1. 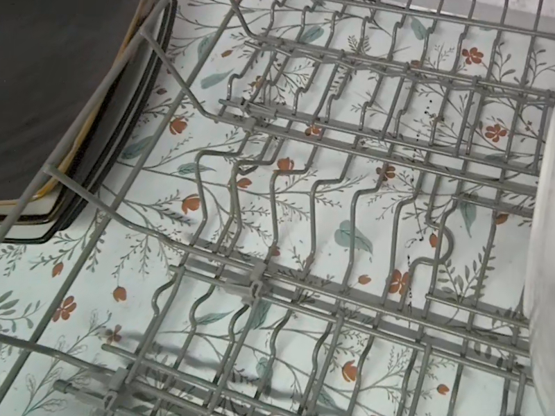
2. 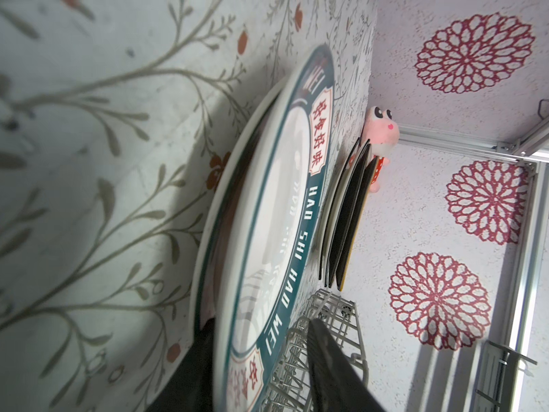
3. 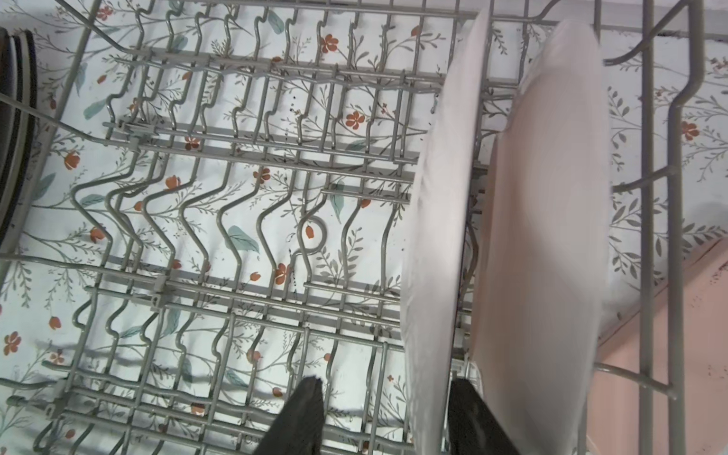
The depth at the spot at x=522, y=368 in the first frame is 25.9 centimetres.
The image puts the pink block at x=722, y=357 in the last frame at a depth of 17.3 centimetres.
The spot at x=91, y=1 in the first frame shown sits 44.1 centimetres from the camera.
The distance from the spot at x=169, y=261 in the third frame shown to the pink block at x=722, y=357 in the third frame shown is 37.8 centimetres.
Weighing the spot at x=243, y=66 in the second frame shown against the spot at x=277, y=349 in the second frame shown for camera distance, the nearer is the spot at x=243, y=66 in the second frame shown.
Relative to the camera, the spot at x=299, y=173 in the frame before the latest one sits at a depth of 17.0 centimetres.
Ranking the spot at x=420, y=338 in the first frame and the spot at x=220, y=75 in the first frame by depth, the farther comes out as the spot at x=220, y=75 in the first frame.
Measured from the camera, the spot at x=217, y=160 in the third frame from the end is 39.8 centimetres away.
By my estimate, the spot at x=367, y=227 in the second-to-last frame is 66.9 centimetres from the camera.
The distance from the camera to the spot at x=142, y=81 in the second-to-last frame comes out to 6.1 centimetres.
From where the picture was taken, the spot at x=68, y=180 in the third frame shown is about 30.4 centimetres away.
